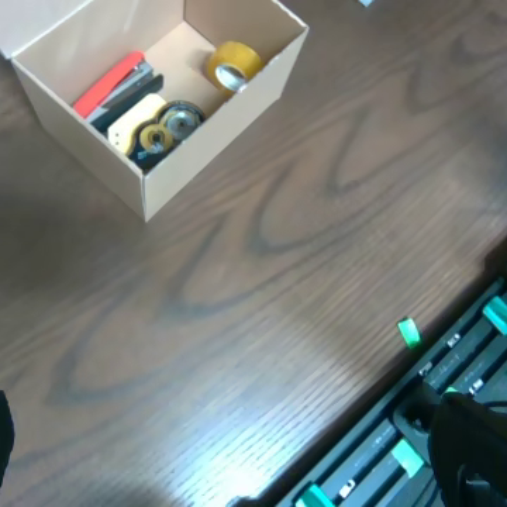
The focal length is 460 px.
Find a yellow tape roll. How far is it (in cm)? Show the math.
Position in the image: (234, 62)
Edges: (215, 84), (250, 48)
Apparent size = sqrt((250 - 215)**2 + (84 - 48)**2) = 50 px
Physical size ~ 4.9 cm
Distance from the camera = focal length * physical size / apparent size = 460 * 4.9 / 50 = 45.1 cm
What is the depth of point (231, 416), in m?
0.379
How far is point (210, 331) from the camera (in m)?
0.395
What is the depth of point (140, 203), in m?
0.377
